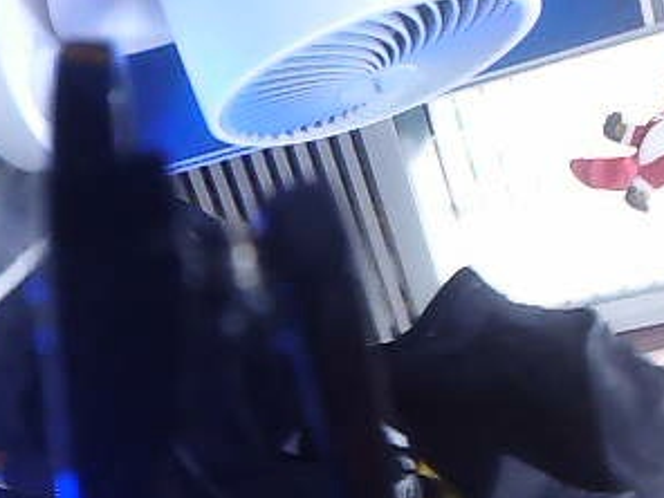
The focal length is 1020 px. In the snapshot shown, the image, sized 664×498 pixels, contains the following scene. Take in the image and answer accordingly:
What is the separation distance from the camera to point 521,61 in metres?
0.76

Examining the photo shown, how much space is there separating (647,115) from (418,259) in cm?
52.4

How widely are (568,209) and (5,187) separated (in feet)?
5.36

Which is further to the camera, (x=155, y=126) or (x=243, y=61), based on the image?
(x=155, y=126)

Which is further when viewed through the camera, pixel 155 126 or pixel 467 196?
pixel 467 196

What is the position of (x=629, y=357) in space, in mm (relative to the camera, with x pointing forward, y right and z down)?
(1370, 390, 143)

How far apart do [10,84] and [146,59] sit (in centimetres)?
26.6

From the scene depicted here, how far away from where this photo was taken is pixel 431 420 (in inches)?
54.89

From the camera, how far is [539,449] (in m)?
1.29

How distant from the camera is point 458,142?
2053 millimetres

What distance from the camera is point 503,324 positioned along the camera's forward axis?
4.707 ft

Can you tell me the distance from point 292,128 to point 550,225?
157.2 centimetres

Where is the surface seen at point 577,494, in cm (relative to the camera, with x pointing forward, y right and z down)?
(114.0, 26.8, 26.9)

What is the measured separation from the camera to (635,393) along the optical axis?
1301 millimetres

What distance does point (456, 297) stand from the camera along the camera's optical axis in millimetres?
1460

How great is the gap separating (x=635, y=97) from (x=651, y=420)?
0.92 metres

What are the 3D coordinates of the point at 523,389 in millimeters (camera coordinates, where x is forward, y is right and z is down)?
(1373, 254, 186)

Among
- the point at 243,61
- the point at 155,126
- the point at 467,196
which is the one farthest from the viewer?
the point at 467,196

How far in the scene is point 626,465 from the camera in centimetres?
119.9

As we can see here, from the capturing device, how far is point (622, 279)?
2126mm

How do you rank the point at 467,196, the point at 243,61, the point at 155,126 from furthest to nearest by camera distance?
the point at 467,196, the point at 155,126, the point at 243,61

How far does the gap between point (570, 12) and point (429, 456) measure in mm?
750
